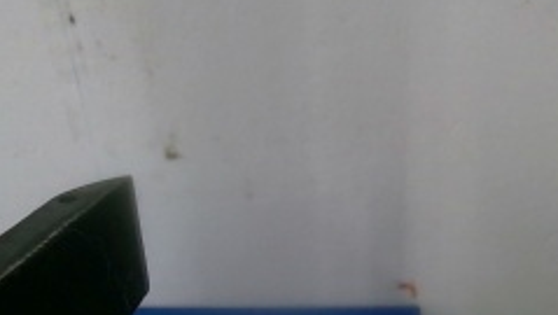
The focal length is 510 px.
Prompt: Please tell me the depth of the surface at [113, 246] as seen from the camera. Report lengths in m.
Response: 0.088

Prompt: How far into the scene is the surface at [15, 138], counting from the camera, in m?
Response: 0.273

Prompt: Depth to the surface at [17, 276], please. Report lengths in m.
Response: 0.067

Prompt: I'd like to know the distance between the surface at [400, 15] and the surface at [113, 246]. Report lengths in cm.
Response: 17.2

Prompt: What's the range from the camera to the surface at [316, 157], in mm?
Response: 243

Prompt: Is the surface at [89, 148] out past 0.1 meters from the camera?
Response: Yes.

